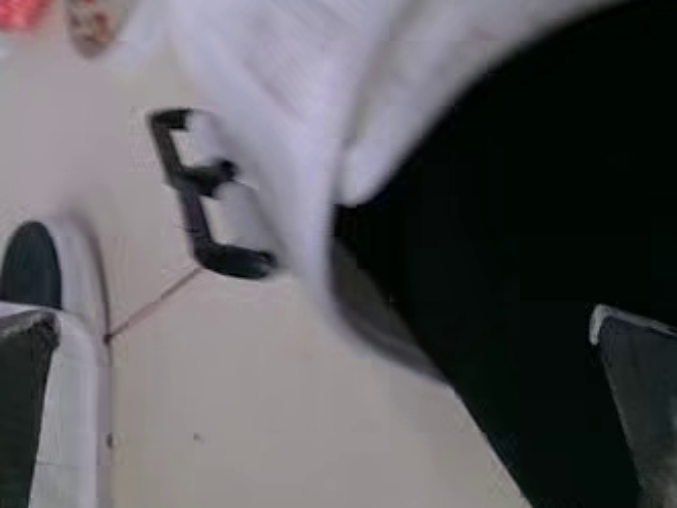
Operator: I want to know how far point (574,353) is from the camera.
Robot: It's roughly 10.6 cm from the lens.
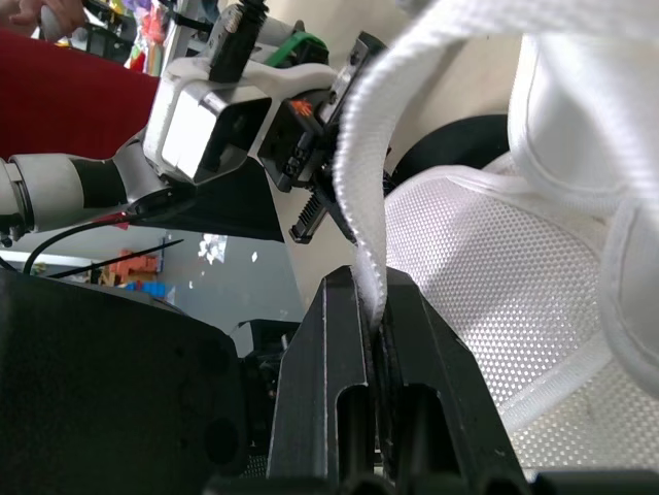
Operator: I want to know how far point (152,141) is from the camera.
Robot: It's roughly 18.1 cm from the lens.
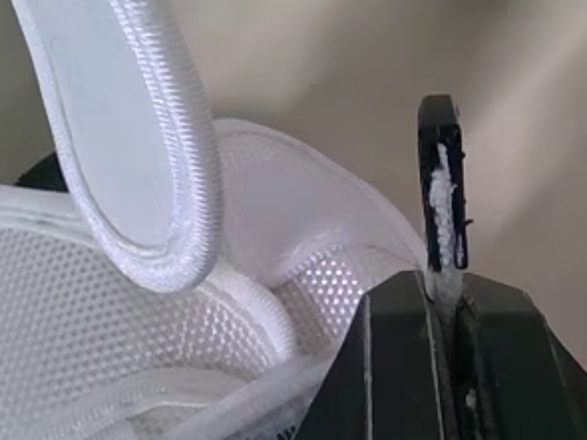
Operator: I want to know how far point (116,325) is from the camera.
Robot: It's roughly 11.6 cm from the lens.
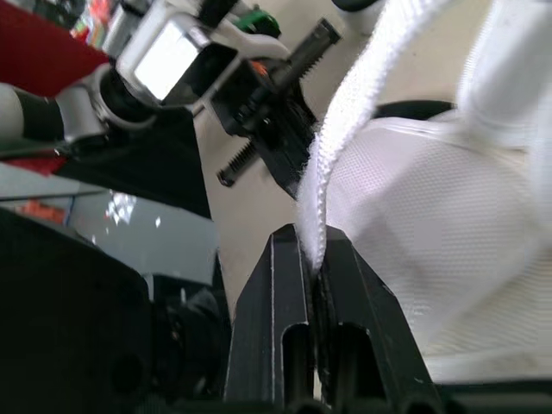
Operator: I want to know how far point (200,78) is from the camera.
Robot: It's roughly 16.6 cm from the lens.
